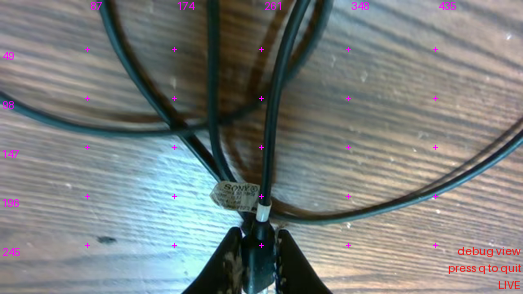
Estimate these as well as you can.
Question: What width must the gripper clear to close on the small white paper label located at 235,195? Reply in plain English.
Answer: Around 11 mm across.

